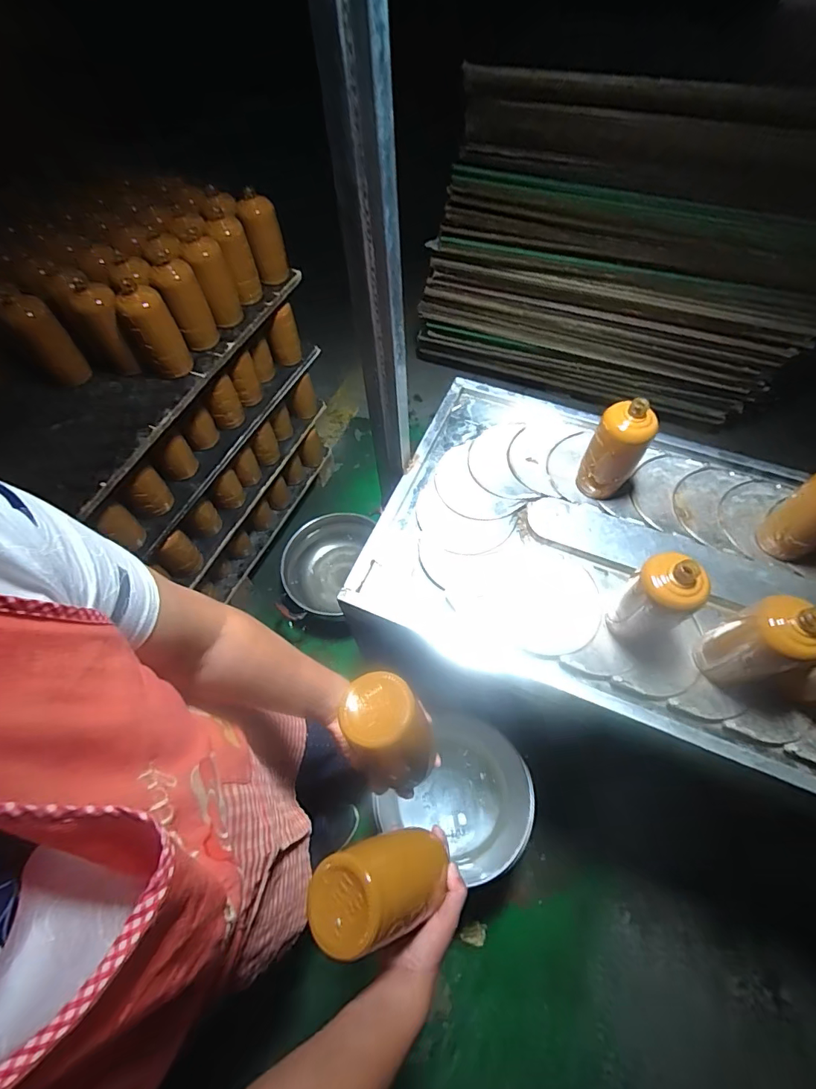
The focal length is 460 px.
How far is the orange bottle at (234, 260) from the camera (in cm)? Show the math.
Opposite edges: (220, 217), (259, 302)
Actual size ≈ 20.3 cm
Size in pixels = √((259 − 220)² + (302 − 217)²) = 94 px
Depth = focal length × actual size ÷ size in pixels = 460 × 20.3 ÷ 94 = 99.3 cm
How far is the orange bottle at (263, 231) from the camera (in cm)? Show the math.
Opposite edges: (246, 188), (282, 284)
Actual size ≈ 23.4 cm
Size in pixels = √((282 − 246)² + (284 − 188)²) = 103 px
Depth = focal length × actual size ÷ size in pixels = 460 × 23.4 ÷ 103 = 104.5 cm
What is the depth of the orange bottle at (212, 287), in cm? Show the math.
Opposite edges: (195, 239), (236, 326)
Actual size ≈ 20.4 cm
Size in pixels = √((236 − 195)² + (326 − 239)²) = 96 px
Depth = focal length × actual size ÷ size in pixels = 460 × 20.4 ÷ 96 = 97.8 cm
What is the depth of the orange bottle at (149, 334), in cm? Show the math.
Opposite edges: (123, 279), (177, 378)
Actual size ≈ 22.3 cm
Size in pixels = √((177 − 123)² + (378 − 279)²) = 113 px
Depth = focal length × actual size ÷ size in pixels = 460 × 22.3 ÷ 113 = 90.8 cm
